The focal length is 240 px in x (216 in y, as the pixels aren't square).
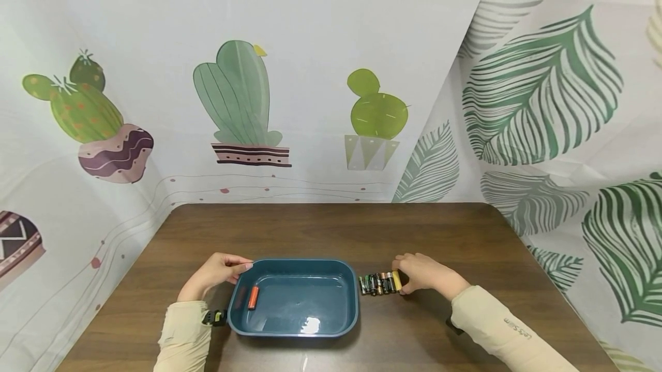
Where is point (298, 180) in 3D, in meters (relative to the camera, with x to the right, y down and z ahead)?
(-0.094, -0.018, 0.682)

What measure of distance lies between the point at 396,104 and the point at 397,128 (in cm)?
6.1

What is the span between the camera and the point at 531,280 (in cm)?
54.7

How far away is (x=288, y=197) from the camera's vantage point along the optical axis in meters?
0.75

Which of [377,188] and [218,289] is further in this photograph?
[377,188]

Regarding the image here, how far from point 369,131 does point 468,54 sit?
23.2 centimetres

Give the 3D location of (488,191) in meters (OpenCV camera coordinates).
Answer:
(0.450, 0.019, 0.702)

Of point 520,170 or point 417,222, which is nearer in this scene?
point 520,170

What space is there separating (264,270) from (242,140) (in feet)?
1.12

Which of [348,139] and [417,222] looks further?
[417,222]

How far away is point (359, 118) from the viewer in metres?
0.53

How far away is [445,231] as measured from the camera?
67.4 centimetres

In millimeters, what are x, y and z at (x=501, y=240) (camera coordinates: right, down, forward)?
(446, 161, 638)

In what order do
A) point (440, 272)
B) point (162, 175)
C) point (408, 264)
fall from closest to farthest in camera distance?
point (440, 272) → point (408, 264) → point (162, 175)

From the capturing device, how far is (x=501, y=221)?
0.70 meters

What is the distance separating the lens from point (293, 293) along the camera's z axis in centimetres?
52.9

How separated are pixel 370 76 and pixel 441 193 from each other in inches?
17.73

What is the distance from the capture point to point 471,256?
597 millimetres

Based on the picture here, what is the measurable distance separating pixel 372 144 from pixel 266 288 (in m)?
0.44

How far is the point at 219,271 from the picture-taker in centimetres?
45.7

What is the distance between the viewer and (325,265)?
1.811ft

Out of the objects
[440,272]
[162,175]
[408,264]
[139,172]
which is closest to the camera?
[440,272]

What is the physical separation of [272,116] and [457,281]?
50.6cm
